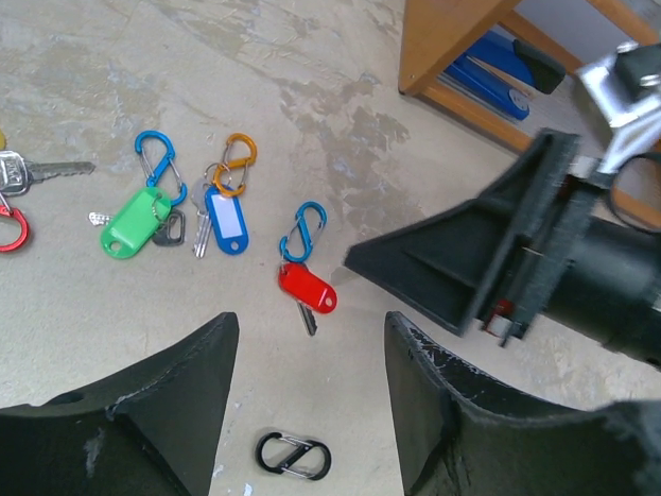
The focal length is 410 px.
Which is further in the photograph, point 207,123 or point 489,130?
point 489,130

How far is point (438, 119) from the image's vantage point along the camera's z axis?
409 millimetres

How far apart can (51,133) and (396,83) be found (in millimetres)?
287

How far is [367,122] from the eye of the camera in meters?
0.361

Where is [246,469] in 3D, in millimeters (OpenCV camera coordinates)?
(-49, 130, 239)

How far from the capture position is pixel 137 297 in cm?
23.7

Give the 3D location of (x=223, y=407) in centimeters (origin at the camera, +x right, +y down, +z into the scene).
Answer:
(-3.3, 4.9, 12.7)

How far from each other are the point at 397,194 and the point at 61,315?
0.842ft

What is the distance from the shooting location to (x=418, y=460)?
0.307 feet

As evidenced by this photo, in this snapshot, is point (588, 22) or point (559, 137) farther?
point (588, 22)

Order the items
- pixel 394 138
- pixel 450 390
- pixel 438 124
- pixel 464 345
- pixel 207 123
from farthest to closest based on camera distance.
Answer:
pixel 438 124 > pixel 394 138 > pixel 464 345 > pixel 207 123 > pixel 450 390

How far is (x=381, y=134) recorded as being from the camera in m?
0.366

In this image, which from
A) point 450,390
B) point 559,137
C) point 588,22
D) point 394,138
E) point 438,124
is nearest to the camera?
point 450,390

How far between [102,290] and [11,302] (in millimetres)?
41

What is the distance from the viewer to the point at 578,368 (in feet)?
1.346

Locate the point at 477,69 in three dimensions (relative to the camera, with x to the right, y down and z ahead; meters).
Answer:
(0.154, -0.185, 0.427)

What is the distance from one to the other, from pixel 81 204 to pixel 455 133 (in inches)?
13.24

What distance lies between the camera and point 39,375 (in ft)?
0.677

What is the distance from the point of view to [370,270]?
0.738 feet

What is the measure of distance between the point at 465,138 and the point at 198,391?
391 millimetres

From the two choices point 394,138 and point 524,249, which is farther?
point 394,138

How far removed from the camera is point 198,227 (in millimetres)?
265

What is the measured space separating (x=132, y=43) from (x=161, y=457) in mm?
286
